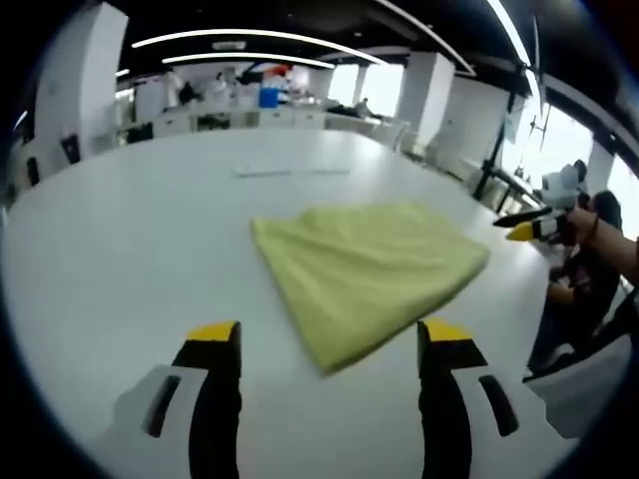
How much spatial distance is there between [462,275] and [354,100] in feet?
20.813

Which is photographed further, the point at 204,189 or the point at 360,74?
the point at 360,74

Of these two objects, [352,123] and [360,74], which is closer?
[352,123]

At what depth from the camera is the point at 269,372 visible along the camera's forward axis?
13.8cm

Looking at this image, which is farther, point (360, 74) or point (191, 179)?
point (360, 74)

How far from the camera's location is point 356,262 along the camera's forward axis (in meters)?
0.255

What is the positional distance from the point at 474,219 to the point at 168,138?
1169 millimetres

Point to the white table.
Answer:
[130, 239]

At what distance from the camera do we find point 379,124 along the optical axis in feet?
7.665

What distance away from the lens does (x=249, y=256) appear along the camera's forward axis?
0.780 ft

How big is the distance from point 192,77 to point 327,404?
7.164 meters

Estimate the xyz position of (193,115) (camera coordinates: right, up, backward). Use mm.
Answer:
(-1420, 1262, -1642)

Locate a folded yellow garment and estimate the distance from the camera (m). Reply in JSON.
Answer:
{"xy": [365, 274], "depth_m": 0.245}

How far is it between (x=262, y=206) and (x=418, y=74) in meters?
5.018

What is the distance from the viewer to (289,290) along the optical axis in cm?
20.9

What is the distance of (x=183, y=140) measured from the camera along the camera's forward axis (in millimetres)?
628

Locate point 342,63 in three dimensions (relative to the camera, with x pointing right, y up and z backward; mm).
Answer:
(477, 5418, -5085)

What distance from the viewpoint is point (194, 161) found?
1.507 ft

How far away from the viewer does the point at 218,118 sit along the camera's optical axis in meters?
3.443
